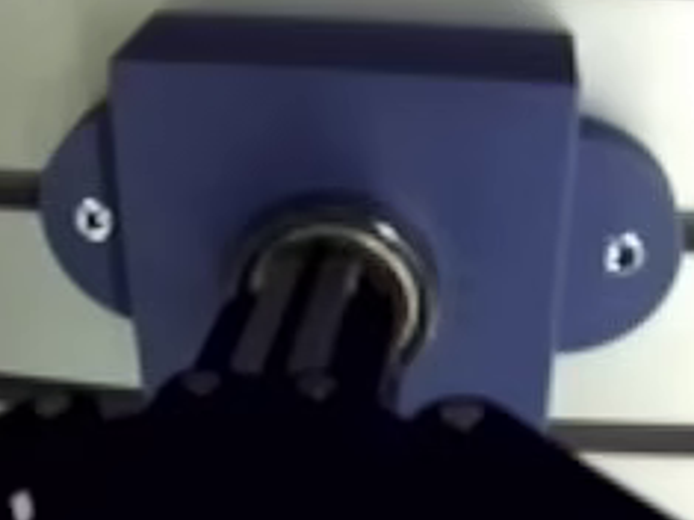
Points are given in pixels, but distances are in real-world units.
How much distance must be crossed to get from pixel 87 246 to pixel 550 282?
0.287 feet

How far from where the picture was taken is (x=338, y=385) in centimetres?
13.8

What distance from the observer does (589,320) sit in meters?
0.203

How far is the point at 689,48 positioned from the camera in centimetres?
18.8

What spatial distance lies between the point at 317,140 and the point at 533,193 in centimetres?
3.5

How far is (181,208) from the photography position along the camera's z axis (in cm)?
18.7

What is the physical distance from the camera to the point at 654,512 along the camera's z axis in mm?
110

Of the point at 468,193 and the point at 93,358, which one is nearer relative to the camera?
the point at 468,193

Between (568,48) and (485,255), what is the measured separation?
36mm

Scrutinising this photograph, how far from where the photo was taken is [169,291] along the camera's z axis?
0.642 ft

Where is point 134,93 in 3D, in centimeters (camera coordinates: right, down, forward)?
(-3.4, -2.6, 17.8)

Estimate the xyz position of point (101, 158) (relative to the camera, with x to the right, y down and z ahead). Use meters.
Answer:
(-0.045, -0.018, 0.203)

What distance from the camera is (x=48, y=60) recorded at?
0.672 ft

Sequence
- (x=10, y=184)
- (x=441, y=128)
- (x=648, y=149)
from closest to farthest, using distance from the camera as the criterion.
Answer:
1. (x=441, y=128)
2. (x=648, y=149)
3. (x=10, y=184)

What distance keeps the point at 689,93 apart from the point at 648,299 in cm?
3.8

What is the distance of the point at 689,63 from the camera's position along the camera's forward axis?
0.619 feet

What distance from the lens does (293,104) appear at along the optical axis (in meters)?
0.176

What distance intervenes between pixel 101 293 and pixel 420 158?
0.075 meters

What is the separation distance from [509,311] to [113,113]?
7.3 centimetres

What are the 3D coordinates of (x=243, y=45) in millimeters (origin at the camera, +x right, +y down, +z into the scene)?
(-17, -35, 182)

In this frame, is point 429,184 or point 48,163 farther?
point 48,163

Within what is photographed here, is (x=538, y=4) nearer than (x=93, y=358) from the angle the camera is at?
Yes

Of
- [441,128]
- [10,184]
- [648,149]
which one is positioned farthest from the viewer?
[10,184]
